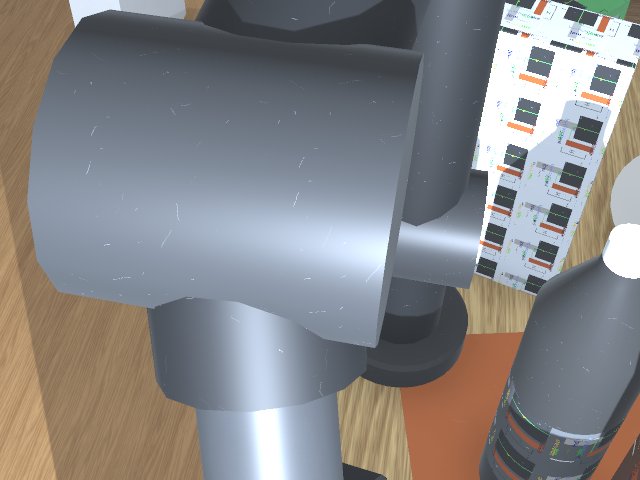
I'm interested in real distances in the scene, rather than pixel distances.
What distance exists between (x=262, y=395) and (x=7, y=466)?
1371 mm

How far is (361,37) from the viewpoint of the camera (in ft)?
0.917

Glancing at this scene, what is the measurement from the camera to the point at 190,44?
26.2cm

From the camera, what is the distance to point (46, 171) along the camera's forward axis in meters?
0.252

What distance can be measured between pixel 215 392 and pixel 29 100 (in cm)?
203.4

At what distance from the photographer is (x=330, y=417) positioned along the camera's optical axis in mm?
302

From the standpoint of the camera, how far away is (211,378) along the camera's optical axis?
0.895ft

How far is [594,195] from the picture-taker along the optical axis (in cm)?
96.6

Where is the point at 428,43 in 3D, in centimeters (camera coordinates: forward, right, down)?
(55.1, 7.1, -12.8)

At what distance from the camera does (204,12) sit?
0.961ft

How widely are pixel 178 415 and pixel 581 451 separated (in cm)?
106.2

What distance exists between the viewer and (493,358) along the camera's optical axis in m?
0.818

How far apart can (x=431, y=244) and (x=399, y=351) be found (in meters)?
0.152

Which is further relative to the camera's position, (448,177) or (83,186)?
(448,177)

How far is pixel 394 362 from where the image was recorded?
772 mm

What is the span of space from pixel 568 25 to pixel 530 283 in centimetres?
28.2

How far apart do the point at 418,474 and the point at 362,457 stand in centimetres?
5.1

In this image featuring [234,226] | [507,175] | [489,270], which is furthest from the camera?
[489,270]

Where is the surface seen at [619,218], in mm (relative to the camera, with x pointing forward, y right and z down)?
(920, 326, -23)

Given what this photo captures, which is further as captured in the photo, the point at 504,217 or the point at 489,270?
the point at 489,270

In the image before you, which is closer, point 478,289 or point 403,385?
point 403,385

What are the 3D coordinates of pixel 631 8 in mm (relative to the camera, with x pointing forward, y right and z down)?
(2077, 766, -570)

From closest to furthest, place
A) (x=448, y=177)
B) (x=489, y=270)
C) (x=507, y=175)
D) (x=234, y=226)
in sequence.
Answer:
(x=234, y=226) → (x=448, y=177) → (x=507, y=175) → (x=489, y=270)
